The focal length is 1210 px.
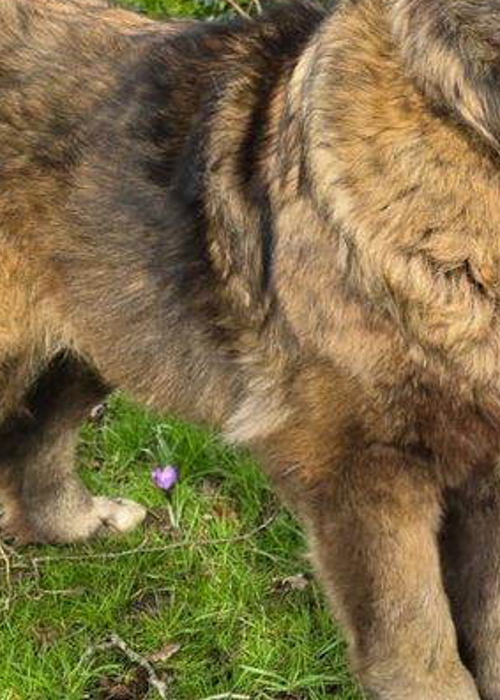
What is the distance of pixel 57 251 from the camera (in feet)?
9.23

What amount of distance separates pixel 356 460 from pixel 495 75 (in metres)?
0.79

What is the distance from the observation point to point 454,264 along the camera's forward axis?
2.26m

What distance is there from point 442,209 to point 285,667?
1247 millimetres

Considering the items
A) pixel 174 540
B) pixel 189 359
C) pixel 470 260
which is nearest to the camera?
pixel 470 260

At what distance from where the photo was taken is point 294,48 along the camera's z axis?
2784 mm

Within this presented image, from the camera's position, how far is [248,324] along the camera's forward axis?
8.69ft

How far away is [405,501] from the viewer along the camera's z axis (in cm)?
238

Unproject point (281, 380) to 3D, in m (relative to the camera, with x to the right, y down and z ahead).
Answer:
(0.07, 0.06, 2.53)

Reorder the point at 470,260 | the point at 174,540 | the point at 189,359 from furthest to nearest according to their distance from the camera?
the point at 174,540 > the point at 189,359 > the point at 470,260

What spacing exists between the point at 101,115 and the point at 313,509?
101 cm

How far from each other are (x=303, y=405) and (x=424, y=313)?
0.34 m

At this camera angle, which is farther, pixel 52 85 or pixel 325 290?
pixel 52 85

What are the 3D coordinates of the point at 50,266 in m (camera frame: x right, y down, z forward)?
(-0.46, -0.20, 2.84)

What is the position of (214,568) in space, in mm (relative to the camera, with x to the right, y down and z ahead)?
(-87, 562, 3263)

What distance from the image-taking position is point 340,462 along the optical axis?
7.89 ft

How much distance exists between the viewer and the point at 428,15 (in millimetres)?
2266

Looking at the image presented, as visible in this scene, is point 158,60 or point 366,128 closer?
point 366,128

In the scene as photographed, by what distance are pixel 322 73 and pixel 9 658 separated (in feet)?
5.14

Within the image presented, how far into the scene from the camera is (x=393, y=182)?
2293mm

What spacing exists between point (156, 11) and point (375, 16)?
552 cm

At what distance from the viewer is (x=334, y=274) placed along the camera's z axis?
93.2 inches

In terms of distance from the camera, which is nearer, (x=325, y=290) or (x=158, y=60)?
(x=325, y=290)
